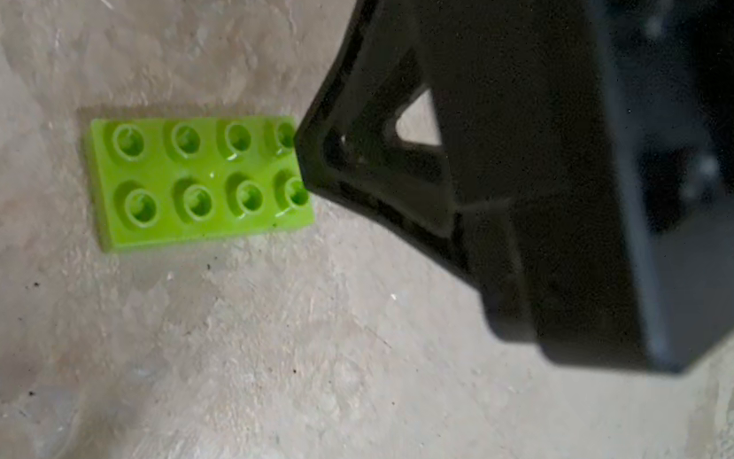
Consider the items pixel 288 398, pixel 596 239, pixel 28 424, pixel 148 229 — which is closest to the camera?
pixel 596 239

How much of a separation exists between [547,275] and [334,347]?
12.7cm

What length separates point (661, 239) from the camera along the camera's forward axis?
65mm

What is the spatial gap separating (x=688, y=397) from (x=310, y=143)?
24.9cm

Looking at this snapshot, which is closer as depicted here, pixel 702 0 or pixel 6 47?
pixel 702 0

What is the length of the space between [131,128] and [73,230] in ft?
0.095

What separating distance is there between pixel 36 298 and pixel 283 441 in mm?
80

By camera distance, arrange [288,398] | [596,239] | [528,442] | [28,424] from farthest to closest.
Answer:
1. [528,442]
2. [288,398]
3. [28,424]
4. [596,239]

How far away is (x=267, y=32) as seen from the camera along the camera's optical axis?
0.652ft

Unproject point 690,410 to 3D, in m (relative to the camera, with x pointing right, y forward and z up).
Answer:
(0.148, 0.314, -0.083)

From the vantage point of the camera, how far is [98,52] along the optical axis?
0.521ft

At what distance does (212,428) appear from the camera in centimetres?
15.7

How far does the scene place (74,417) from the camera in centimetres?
13.3

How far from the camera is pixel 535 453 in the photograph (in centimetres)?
23.9

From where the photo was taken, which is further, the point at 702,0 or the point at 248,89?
the point at 248,89

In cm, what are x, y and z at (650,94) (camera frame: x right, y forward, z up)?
(2.6, 6.6, 1.2)

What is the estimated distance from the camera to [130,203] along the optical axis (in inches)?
5.55

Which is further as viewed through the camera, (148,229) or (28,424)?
(148,229)

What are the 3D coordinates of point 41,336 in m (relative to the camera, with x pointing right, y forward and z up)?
(-0.080, 0.132, -0.024)

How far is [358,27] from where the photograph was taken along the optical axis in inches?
4.84

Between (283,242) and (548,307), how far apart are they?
0.407ft

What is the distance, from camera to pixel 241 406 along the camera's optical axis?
0.537ft

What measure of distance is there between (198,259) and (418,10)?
0.112 m
